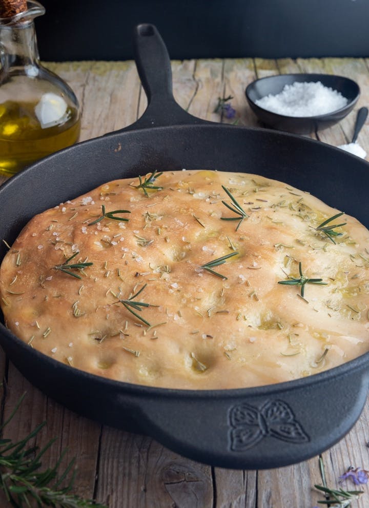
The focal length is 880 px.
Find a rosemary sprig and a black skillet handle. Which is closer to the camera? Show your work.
Rosemary sprig: at (301, 281), depth ≈ 59.6 cm
Black skillet handle: at (157, 81), depth ≈ 73.3 cm
Comparison: 59.6 < 73.3
Closer: rosemary sprig
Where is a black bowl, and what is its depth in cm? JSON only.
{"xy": [300, 121], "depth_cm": 83.2}
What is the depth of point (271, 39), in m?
1.00
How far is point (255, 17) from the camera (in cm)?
98.4
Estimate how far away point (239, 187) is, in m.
0.69
